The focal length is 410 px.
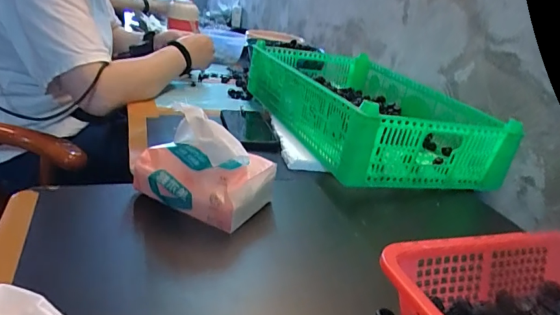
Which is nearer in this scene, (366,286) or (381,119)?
(366,286)

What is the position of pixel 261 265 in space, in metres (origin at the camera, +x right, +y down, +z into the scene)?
(-0.018, 0.104, 0.397)

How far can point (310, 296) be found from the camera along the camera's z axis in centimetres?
36.9

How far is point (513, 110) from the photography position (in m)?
0.687

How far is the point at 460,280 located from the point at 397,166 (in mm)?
244

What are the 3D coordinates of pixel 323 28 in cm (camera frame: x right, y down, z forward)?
(14.7, -43.1, 138.1)

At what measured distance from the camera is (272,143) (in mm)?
659

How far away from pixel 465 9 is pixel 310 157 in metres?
0.451

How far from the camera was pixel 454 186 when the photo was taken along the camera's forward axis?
0.626 meters

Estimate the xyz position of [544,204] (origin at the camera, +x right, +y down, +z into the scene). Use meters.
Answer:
(0.405, 0.071, 0.633)

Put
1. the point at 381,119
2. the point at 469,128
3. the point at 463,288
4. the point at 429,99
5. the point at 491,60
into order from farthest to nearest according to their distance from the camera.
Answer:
the point at 429,99, the point at 491,60, the point at 469,128, the point at 381,119, the point at 463,288

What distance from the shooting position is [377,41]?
1034 millimetres

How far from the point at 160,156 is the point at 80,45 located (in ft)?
1.116

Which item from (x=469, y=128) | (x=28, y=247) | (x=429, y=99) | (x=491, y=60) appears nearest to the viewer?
(x=28, y=247)

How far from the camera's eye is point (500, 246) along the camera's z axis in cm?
35.2

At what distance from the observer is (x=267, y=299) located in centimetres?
35.6

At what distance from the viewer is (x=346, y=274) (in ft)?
1.290

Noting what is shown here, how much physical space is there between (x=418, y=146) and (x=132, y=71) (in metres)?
0.510

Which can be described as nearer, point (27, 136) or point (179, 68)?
point (27, 136)

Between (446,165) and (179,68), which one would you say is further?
(179,68)

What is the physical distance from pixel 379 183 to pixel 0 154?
742 mm

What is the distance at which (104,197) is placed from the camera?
46.1 centimetres

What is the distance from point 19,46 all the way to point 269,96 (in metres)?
0.450
